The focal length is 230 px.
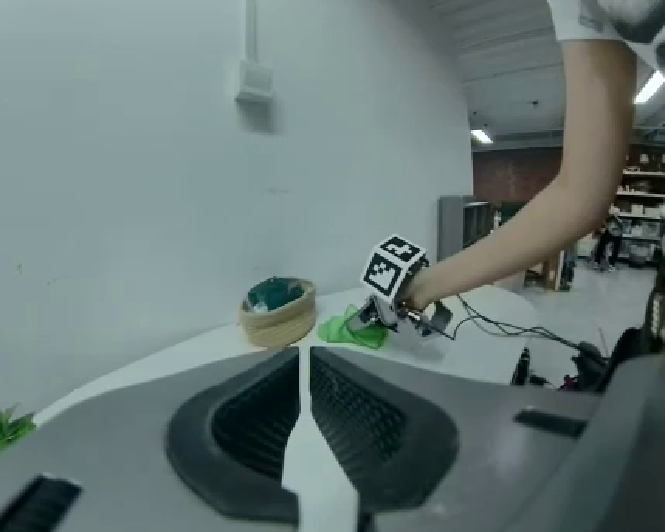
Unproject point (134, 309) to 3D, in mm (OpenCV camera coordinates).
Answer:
(-394, 103, 377)

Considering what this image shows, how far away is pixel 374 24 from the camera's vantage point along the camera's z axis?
0.70m

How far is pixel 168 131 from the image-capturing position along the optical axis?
35.0 centimetres

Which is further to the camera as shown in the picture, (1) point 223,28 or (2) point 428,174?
(2) point 428,174

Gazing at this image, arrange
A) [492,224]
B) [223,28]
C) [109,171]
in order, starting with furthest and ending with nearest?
[492,224] → [223,28] → [109,171]

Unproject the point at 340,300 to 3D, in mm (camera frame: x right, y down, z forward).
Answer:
(23, 100, 688)

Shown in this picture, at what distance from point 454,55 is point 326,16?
1.65 metres

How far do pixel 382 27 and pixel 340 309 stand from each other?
1.21 meters

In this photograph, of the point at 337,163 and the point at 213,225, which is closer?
the point at 213,225

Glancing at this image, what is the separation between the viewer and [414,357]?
433 mm

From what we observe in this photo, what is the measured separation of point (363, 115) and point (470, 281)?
70.3cm

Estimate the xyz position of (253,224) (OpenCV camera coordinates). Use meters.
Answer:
(-0.190, -0.099, 0.534)

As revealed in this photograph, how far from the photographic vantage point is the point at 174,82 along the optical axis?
1.068 ft

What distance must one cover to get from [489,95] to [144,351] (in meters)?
4.51

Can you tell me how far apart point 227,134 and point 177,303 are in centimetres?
39.7

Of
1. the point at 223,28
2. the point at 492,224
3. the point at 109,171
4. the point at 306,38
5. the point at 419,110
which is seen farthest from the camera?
the point at 492,224

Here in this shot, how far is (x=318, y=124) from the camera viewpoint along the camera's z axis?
0.61m

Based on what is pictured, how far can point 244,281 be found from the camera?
0.55 m

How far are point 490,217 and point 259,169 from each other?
6.403ft

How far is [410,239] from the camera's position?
3.588ft

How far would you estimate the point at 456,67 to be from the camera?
1428mm

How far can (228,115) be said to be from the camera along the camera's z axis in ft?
1.41
